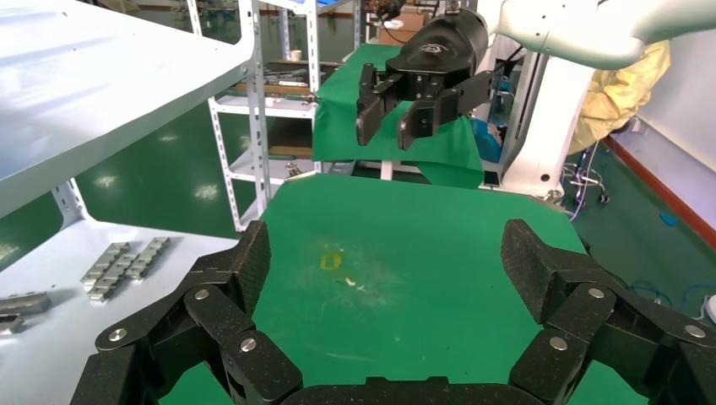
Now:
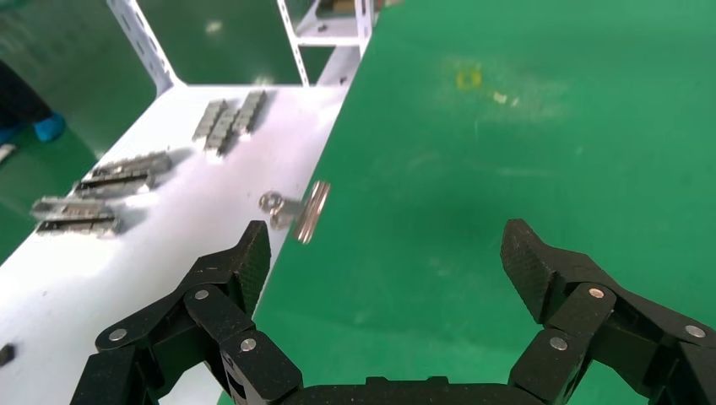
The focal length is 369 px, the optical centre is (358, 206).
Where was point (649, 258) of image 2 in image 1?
out of view
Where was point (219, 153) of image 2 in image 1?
[104, 298]
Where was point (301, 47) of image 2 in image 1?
[234, 180]
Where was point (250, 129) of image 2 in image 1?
[143, 275]
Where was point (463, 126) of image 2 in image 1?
[313, 306]
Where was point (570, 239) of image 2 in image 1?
out of view
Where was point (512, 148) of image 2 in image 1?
[347, 331]
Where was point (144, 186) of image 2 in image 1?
[8, 329]
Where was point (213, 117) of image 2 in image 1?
[110, 259]
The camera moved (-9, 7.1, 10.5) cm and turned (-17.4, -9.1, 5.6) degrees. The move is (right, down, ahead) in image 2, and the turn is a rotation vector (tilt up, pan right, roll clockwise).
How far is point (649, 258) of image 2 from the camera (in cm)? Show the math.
Match in image 1: out of view, so can't triangulate
Depth ≈ 29.0 cm
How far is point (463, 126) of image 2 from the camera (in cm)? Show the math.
Match in image 1: (313, 306)
Lens distortion: small
Corrected for the turn = (313, 306) rotated by (17.4, 9.1, -5.6) degrees = (377, 192)
Parallax in x = 377 − 463 = -86 px
Pixels from centre = 377 − 358 = 19 px
Depth = (focal length × move right − pixels from centre × move ahead) / parallax = (369 × (-9) − 19 × 10.5) / (-86) = (-3321 − 199.5) / (-86) = -3520.5 / (-86) = 40.9 cm
